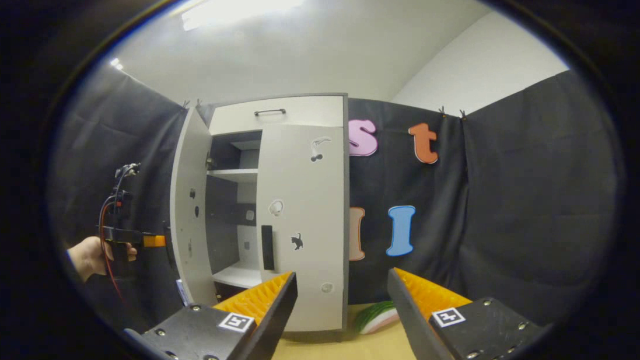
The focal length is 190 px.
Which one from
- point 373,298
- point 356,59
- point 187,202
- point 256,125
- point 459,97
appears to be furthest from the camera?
point 356,59

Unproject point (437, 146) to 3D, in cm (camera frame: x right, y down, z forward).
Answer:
(70.7, -25.2, 96.7)

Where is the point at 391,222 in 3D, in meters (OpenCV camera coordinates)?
(0.366, 0.243, 0.891)

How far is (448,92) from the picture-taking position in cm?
123.5

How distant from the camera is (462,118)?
0.991m

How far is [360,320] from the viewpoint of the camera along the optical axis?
60.4cm

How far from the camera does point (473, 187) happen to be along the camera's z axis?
2.810 feet

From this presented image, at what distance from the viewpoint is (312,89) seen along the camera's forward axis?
2.492m

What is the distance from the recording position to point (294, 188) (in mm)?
555

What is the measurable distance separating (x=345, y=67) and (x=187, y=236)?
2522 mm

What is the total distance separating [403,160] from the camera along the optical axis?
3.080ft

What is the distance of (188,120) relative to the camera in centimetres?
44.6

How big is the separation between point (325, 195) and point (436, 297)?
47.7cm

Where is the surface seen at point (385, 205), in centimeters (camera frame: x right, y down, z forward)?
(33.3, 14.3, 90.3)

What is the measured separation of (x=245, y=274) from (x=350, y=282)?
21.56 inches

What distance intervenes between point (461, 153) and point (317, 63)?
2.008 meters

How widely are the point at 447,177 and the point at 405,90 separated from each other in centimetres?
185.8

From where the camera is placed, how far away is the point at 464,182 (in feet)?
2.980

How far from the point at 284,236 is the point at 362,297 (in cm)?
71.5

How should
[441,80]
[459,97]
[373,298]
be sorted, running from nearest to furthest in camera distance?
[373,298] < [459,97] < [441,80]

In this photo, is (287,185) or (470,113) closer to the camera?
(287,185)

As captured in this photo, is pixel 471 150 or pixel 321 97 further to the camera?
pixel 471 150

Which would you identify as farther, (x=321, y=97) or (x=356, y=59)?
(x=356, y=59)
